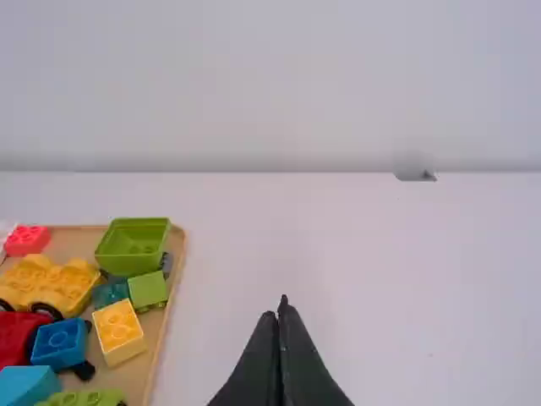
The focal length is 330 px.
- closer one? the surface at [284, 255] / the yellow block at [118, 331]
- the yellow block at [118, 331]
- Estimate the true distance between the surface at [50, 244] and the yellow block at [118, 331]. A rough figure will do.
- approximately 20 cm
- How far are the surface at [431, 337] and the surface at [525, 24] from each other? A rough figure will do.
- approximately 48 cm
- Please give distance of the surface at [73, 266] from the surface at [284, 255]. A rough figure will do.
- approximately 22 cm
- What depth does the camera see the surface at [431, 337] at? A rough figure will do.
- approximately 30 cm
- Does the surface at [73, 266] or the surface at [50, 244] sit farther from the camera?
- the surface at [50, 244]
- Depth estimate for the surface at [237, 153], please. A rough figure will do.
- approximately 58 cm
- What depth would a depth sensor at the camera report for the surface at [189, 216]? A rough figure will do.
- approximately 46 cm
